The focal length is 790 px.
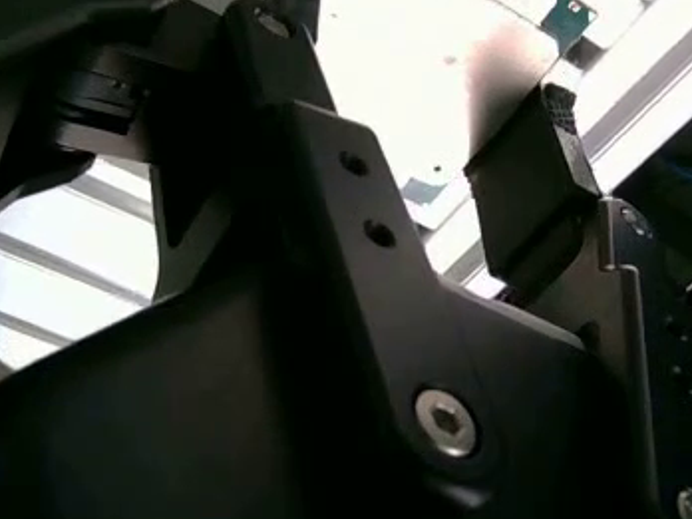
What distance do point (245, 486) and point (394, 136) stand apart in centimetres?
10.4

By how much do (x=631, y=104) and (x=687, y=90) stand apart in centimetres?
1.5

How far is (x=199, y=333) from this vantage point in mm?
75

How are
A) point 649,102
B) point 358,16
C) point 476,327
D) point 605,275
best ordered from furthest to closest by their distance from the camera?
1. point 649,102
2. point 358,16
3. point 605,275
4. point 476,327

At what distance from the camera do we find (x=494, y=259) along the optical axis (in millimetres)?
152

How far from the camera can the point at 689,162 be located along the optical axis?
1.156 meters

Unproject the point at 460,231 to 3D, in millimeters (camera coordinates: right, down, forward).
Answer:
(38, -9, 260)

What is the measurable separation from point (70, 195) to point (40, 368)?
193 millimetres

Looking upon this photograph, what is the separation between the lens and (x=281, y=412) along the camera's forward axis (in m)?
0.072

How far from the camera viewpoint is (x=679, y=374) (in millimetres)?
95

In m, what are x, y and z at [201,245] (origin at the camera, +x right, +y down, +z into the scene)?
(-0.019, -0.002, 0.105)

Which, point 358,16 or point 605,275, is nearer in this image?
point 605,275

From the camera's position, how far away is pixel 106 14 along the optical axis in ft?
0.324

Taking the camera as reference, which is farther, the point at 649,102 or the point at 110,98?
the point at 649,102

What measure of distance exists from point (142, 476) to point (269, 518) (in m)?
0.011

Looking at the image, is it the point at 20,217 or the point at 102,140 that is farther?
the point at 20,217

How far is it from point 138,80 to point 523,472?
0.070 meters

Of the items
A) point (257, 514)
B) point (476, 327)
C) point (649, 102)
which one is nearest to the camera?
point (257, 514)

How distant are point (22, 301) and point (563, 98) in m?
0.213

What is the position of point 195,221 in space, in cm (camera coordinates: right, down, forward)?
(-2.0, -0.5, 10.8)

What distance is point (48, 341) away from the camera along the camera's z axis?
309 millimetres

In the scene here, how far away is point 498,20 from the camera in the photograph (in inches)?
5.79

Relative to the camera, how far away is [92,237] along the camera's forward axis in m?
0.263
